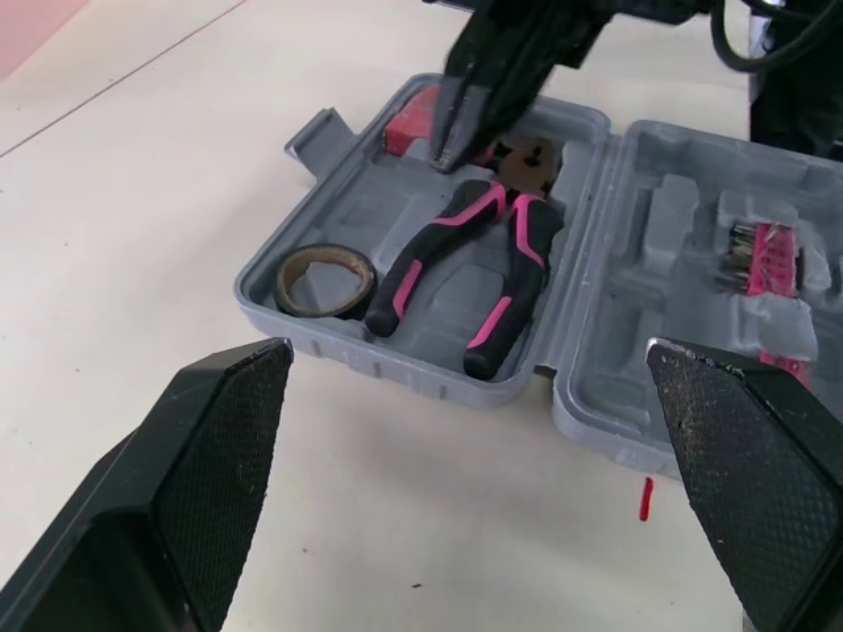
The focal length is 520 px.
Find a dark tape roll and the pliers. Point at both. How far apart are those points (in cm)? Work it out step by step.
Dark tape roll: at (294, 263), depth ~ 22.4 cm
Pliers: at (528, 170), depth ~ 26.3 cm
Difference in the image plane ~ 12.0 cm
Depth difference = 26.3 - 22.4 = 3.9 cm
Distance = sqrt(difference in the image plane**2 + depth difference**2) = sqrt(12.0**2 + 3.9**2) = 12.6 cm
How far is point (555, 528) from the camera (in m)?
0.17
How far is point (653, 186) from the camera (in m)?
0.26
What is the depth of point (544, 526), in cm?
16.9
